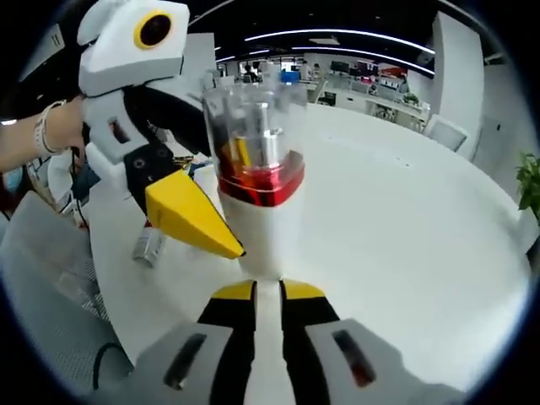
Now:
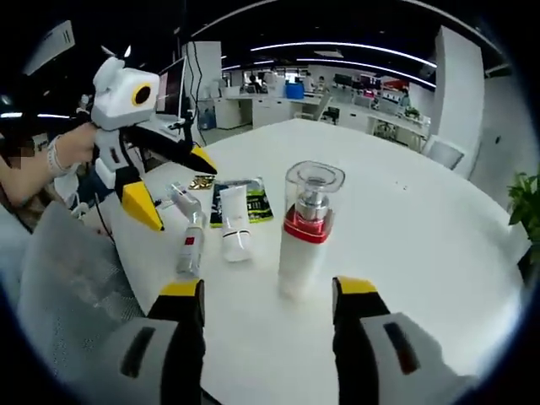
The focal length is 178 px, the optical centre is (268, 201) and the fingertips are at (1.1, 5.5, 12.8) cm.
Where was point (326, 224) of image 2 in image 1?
[288, 171]
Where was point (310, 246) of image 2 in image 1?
[263, 213]
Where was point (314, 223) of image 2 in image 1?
[263, 169]
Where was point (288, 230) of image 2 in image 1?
[228, 190]
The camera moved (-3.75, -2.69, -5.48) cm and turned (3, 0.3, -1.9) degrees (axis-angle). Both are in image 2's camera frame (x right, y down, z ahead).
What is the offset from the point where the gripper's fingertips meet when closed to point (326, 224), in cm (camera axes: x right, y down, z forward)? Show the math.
Match in image 1: (288, 171)
Lens distortion: small
Without the rotation = (288, 171) rotated by (-3, -0.3, 1.9) degrees = (288, 181)
Shift in y = 181 − 224 = -43 px
Pixels from centre = 181 − 201 = -20 px
Depth = (focal length × move down − pixels from centre × move ahead) ÷ shift = (178 × (-2.69) − (-20) × (-5.48)) ÷ (-43) = (-478.82 − 109.6) ÷ (-43) = -588.42 ÷ (-43) = 13.7 cm
Right of the camera ≈ 4.7 cm
Down from the camera ≈ 1.8 cm
Offset = (right, down, depth) − fingertips = (4.7, 1.8, 13.7) − (1.1, 5.5, 12.8) = (3.6, -3.7, 0.9) cm
If I closed now, would that point be between the fingertips? no
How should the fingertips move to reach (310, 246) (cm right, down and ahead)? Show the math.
Match in image 1: (263, 213)
Lens distortion: small
Without the rotation = (263, 213) rotated by (-3, -0.3, 1.9) degrees = (261, 222)
Shift in x = 261 − 310 = -49 px
Pixels from centre = 261 − 268 = -7 px
Depth = (focal length × move right − pixels from centre × move ahead) ÷ shift = (178 × (-3.75) − (-7) × (-5.48)) ÷ (-49) = (-667.5 − 38.36) ÷ (-49) = -705.86 ÷ (-49) = 14.4 cm
Right of the camera ≈ 3.5 cm
Down from the camera ≈ 3.8 cm
Offset = (right, down, depth) − fingertips = (3.5, 3.8, 14.4) − (1.1, 5.5, 12.8) = (2.4, -1.7, 1.6) cm
If I closed now, would that point be between the fingertips? no
